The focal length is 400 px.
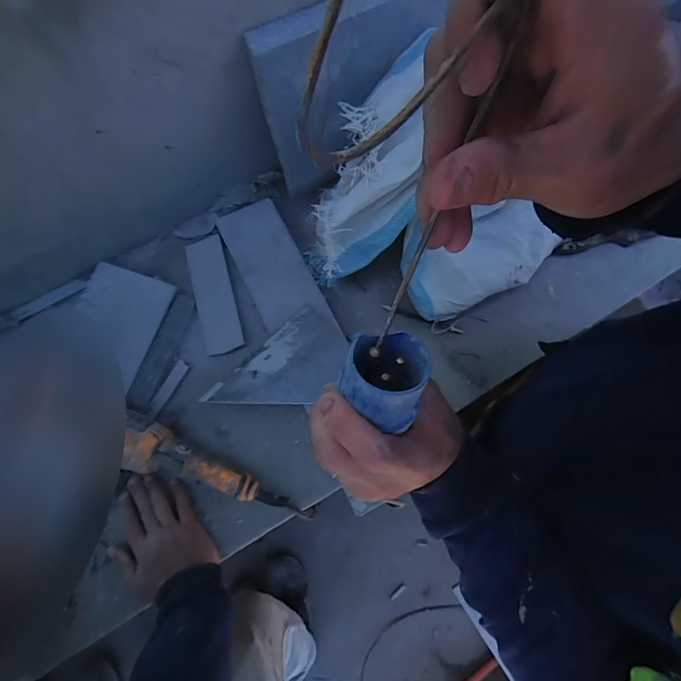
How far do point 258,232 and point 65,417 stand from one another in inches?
14.32

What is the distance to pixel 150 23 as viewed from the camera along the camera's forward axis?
14.80 inches

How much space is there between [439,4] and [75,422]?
27.58 inches

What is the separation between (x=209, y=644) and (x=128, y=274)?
0.474 m

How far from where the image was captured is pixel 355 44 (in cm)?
47.6

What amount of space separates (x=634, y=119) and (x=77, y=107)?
1.612 ft

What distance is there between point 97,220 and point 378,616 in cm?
120.6

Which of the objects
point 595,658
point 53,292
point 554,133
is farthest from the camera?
point 53,292

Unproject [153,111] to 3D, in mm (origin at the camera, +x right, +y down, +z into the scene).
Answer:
(-214, -263, 454)

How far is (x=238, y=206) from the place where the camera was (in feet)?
2.047

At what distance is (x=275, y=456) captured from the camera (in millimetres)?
545

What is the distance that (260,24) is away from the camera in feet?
1.424

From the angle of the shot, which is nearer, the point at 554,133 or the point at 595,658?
the point at 554,133

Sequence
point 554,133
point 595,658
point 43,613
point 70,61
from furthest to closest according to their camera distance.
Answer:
point 43,613 → point 70,61 → point 595,658 → point 554,133

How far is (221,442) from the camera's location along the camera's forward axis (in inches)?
21.56

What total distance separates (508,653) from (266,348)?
0.401 metres

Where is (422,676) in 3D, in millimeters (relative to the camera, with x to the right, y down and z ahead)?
(225, 926, 1090)

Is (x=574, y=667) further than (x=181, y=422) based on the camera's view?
No

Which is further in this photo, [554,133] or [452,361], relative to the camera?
[452,361]

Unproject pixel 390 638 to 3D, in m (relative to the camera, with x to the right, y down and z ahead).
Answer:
(0.140, 0.839, 1.113)

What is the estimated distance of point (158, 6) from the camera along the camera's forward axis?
1.214 ft

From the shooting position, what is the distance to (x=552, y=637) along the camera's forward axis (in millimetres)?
264

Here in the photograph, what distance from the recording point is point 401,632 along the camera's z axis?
1.122 metres
